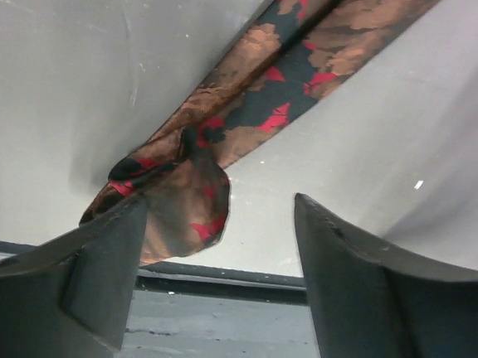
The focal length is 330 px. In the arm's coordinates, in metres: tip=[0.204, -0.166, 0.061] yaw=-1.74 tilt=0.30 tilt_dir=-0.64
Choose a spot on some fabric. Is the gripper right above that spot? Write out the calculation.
Fabric: pixel (343, 9)
Where the gripper would land: (216, 189)
Offset right in the picture ≈ 0.060 m
Offset up in the picture ≈ 0.074 m
Picture right, in the arm's axes = (cos(yaw), sin(yaw)) = (cos(-1.74), sin(-1.74)) = (-0.168, -0.986)
Picture up, in the arm's axes = (-sin(yaw), cos(yaw)) = (0.986, -0.168)
Move = offset right × picture right + offset up × picture up = 0.060 × (-0.168, -0.986) + 0.074 × (0.986, -0.168) = (0.063, -0.072) m
Target = tip + move = (0.204, -0.166) + (0.063, -0.072) = (0.267, -0.238) m
Distance to move = √(0.063² + (-0.072)²) = 0.096 m
Lined up (within 0.02 m)? 0.096 ≥ 0.02, so no
